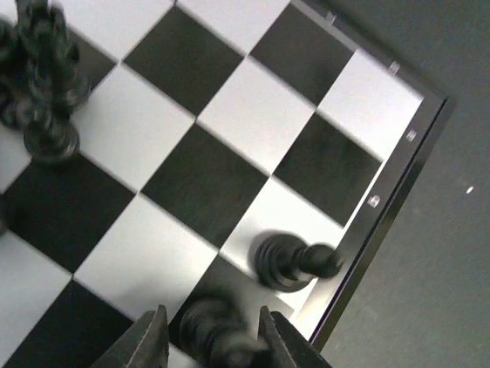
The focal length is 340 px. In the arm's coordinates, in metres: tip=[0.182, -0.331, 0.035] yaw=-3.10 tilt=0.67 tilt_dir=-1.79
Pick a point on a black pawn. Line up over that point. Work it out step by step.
Black pawn: pixel (214, 335)
Spot straight below the gripper: (214, 329)
Error right in the picture ≈ -0.002 m
Error up in the picture ≈ 0.000 m
Picture right, in the arm's axes = (cos(yaw), sin(yaw)) = (cos(-3.10), sin(-3.10)) = (-0.999, -0.042)
Picture up, in the arm's axes = (-sin(yaw), cos(yaw)) = (0.042, -0.999)
Move = error right × picture right + error up × picture up = -0.002 × (-0.999, -0.042) + 0.000 × (0.042, -0.999) = (0.002, 0.000) m
Goal = tip + move = (0.182, -0.331) + (0.002, 0.000) = (0.184, -0.331) m
Length of the move = √(0.002² + 0.000²) = 0.002 m
Lined up before moving (within 0.02 m)? 0.002 < 0.02, so yes
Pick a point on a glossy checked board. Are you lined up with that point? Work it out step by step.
Glossy checked board: pixel (239, 119)
Spot straight below the gripper: (214, 329)
Error right in the picture ≈ 0.010 m
Error up in the picture ≈ 0.068 m
Picture right, in the arm's axes = (cos(yaw), sin(yaw)) = (cos(-3.10), sin(-3.10)) = (-0.999, -0.042)
Picture up, in the arm's axes = (-sin(yaw), cos(yaw)) = (0.042, -0.999)
Move = error right × picture right + error up × picture up = 0.010 × (-0.999, -0.042) + 0.068 × (0.042, -0.999) = (-0.007, -0.068) m
Goal = tip + move = (0.182, -0.331) + (-0.007, -0.068) = (0.175, -0.399) m
Length of the move = √((-0.007)² + (-0.068)²) = 0.068 m
Lined up (within 0.02 m)? 0.068 ≥ 0.02, so no
